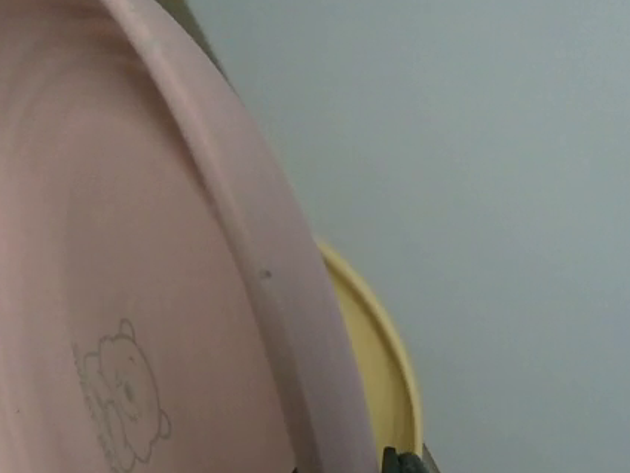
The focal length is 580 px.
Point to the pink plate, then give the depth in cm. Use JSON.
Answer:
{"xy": [100, 366], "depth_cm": 16.1}

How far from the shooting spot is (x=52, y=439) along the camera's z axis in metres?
0.18

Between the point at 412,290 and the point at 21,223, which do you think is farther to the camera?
the point at 412,290

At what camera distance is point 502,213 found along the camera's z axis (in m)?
0.48

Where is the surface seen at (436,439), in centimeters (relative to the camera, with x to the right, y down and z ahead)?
(12.4, 20.7, 57.2)

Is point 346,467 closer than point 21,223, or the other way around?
point 346,467

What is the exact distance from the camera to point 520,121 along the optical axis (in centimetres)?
45.3

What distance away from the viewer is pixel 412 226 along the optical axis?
0.53 metres

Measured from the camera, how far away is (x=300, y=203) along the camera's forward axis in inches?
23.19

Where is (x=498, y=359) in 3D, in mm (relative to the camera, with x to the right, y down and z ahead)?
(167, 112, 512)

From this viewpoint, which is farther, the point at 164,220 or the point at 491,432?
the point at 491,432

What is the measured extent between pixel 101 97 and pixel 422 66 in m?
0.39

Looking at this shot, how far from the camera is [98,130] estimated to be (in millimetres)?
146

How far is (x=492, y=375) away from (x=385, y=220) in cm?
17.4

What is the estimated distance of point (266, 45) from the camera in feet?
1.85

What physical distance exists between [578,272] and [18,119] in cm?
41.8

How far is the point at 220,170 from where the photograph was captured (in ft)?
0.22

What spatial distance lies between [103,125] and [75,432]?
9.2cm
